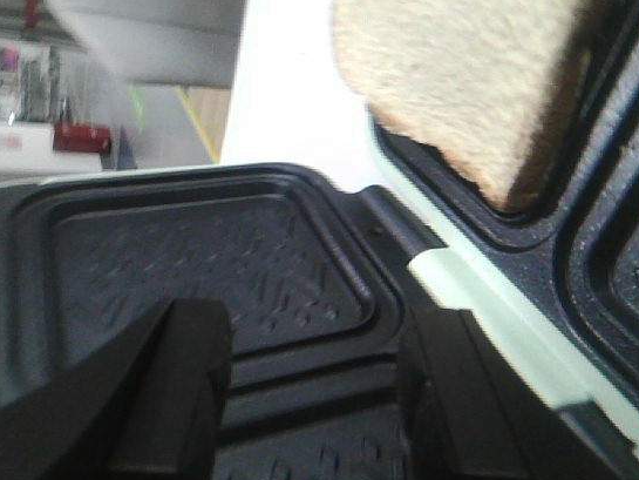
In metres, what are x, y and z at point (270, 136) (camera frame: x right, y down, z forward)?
(-0.047, -0.099, 0.546)

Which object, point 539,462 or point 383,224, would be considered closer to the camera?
point 539,462

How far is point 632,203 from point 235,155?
1.649ft

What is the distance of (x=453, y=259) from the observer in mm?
234

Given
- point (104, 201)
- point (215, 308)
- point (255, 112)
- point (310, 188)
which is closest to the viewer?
point (215, 308)

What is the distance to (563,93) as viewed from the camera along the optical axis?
0.616ft

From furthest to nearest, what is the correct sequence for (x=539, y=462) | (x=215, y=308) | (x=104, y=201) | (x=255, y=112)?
(x=255, y=112), (x=104, y=201), (x=215, y=308), (x=539, y=462)

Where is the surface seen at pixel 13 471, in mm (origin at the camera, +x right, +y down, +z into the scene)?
(-33, 25, 63)

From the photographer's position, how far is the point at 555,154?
0.197 meters

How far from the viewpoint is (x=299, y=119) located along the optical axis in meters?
0.491

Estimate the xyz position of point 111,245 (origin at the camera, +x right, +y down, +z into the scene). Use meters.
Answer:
(-0.085, 0.002, 0.235)

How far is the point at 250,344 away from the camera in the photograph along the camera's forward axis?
0.199 meters

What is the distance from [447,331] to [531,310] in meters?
0.112

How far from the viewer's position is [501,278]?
217 mm

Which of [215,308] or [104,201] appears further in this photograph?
[104,201]

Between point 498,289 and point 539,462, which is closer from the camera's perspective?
point 539,462

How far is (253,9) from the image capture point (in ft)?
1.910

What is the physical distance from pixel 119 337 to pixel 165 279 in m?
0.128

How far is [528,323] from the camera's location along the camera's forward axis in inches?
8.06

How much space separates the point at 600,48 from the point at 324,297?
127mm

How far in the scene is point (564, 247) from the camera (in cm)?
19.4

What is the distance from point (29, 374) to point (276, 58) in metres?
0.419

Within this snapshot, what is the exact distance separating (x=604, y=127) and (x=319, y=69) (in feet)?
1.011
